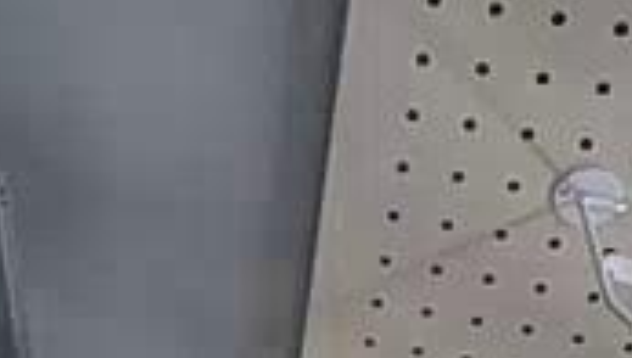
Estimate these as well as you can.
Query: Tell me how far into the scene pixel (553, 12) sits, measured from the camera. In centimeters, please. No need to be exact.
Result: Approx. 37 centimeters.
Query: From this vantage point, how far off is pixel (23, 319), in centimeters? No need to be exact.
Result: Approx. 32 centimeters.
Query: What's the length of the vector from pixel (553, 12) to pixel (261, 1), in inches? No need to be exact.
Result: Approx. 6 inches.
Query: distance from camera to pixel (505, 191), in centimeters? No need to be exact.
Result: Approx. 41 centimeters.
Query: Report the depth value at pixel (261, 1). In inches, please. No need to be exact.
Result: Approx. 16 inches.
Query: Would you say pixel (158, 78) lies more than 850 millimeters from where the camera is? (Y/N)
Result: N.
